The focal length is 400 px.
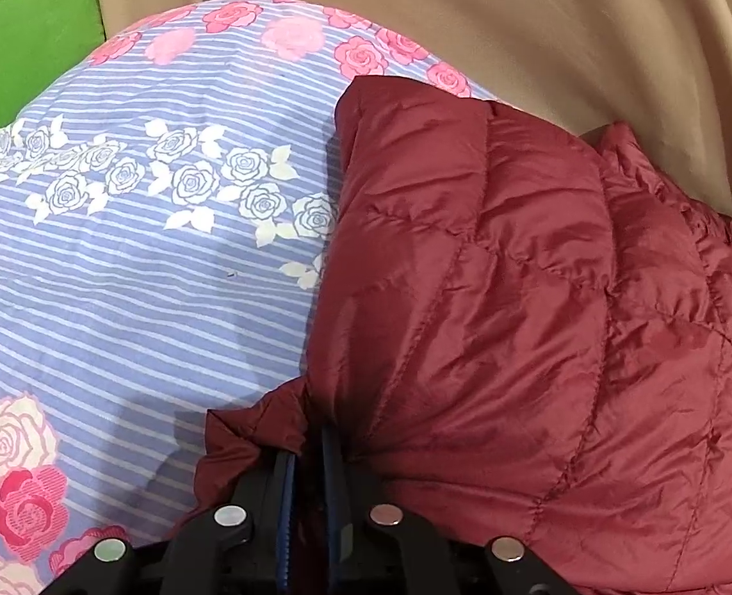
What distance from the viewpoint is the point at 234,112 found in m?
0.180

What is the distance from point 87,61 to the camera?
7.14 inches

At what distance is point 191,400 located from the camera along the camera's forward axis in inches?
4.42

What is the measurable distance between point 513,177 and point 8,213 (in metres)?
0.233

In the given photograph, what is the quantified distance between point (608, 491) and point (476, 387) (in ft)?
0.186

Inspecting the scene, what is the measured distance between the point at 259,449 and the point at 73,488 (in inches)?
2.41

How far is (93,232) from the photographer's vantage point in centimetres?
14.1

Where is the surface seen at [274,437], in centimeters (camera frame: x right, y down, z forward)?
(-2.3, 3.6, 9.5)

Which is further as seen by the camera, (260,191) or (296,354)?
(260,191)

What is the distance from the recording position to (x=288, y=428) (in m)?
0.097

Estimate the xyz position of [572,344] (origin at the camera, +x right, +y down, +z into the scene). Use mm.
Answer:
(62, 12, 105)

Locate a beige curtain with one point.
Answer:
(501, 6)

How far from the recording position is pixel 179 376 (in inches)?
4.56

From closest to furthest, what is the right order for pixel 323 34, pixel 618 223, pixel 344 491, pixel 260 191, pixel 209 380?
1. pixel 344 491
2. pixel 209 380
3. pixel 618 223
4. pixel 260 191
5. pixel 323 34

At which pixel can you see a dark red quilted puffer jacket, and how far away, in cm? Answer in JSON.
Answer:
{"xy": [535, 331], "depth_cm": 10.5}

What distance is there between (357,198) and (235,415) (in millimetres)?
76

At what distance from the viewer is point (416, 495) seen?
86 millimetres

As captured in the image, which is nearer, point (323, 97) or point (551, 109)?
point (323, 97)

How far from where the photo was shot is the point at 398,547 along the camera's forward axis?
0.062m
